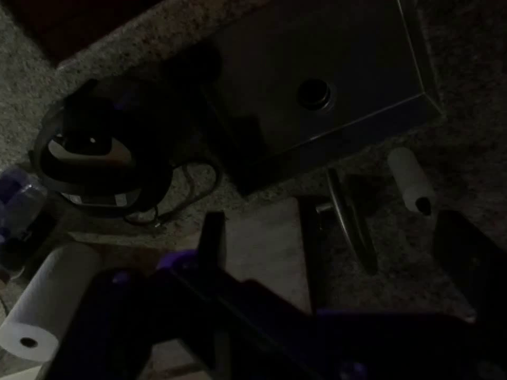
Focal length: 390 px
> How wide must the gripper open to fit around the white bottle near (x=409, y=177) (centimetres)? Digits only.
6.4
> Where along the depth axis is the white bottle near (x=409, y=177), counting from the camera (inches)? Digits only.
32.7
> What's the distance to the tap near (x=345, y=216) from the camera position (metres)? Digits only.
0.632
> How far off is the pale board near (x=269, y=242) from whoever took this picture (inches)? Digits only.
36.6
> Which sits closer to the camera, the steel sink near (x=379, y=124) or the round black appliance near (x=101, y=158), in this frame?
round black appliance
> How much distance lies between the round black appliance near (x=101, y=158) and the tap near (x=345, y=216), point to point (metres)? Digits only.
0.432
